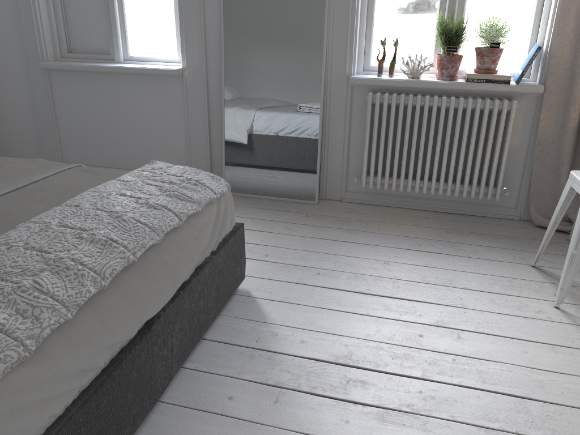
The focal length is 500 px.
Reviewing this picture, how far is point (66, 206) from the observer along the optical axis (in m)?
1.59

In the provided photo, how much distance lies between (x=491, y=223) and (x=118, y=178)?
7.30ft

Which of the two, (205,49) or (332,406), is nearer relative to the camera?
(332,406)

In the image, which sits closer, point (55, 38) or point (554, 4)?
point (554, 4)

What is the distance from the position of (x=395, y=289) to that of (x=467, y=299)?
318 millimetres

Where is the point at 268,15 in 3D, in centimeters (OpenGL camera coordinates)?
(-13, 122, -306)

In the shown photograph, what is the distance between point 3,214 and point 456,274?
1.96 m

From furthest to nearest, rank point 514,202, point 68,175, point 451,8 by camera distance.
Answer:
point 514,202 > point 451,8 > point 68,175

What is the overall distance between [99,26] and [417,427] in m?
3.35

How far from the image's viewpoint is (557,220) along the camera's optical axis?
2434 millimetres

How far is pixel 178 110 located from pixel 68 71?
85 cm

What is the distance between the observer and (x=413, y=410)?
5.32 ft

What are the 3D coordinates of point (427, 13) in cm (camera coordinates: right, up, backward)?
(82, 120, -298)

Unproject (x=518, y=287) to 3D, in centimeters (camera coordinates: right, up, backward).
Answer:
(107, -34, -236)

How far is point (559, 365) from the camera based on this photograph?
184 cm

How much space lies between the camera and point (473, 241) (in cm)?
283

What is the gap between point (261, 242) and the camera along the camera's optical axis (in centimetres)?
277

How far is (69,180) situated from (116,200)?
0.49 metres

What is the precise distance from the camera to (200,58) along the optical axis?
3296 mm

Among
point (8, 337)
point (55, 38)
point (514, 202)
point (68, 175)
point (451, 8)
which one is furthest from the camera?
point (55, 38)

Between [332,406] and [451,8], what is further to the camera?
[451,8]

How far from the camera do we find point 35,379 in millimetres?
1053

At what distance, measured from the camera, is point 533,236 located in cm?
290
